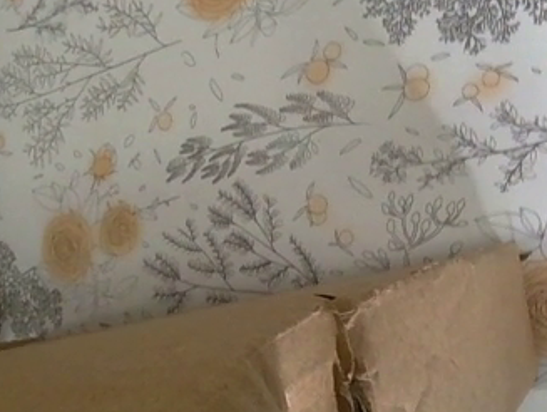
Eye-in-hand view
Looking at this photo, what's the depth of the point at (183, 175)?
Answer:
33.5 centimetres
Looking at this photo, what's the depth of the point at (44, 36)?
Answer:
39.1 centimetres
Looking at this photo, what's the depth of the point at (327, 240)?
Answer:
29.3 centimetres
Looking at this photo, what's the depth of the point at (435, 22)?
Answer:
27.1 centimetres
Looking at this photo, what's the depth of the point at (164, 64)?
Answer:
34.3 centimetres
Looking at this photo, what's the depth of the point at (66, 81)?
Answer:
38.0 centimetres
